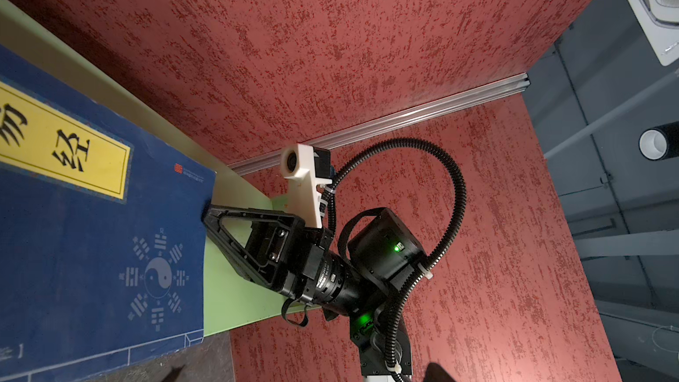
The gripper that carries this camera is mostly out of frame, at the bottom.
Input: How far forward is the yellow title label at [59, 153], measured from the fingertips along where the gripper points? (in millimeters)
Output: about 74mm
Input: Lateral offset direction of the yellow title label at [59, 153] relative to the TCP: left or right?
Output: left
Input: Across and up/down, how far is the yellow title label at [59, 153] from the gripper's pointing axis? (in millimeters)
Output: 116mm left; 49mm up
